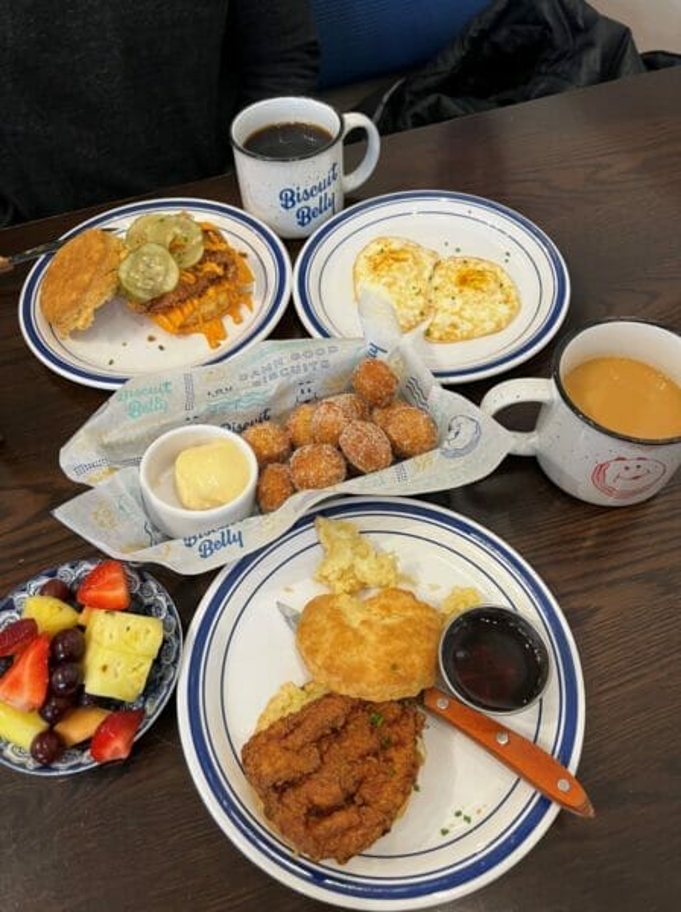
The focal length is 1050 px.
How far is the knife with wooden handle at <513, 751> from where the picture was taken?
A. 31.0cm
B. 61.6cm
B
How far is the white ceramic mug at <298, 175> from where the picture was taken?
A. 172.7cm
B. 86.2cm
B
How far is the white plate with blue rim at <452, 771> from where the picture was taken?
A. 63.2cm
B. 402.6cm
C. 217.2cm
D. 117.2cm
A
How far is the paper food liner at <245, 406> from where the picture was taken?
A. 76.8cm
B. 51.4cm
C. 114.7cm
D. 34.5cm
A
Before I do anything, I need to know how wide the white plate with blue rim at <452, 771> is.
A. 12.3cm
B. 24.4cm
B
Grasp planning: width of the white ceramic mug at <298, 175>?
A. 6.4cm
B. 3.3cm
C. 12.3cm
C
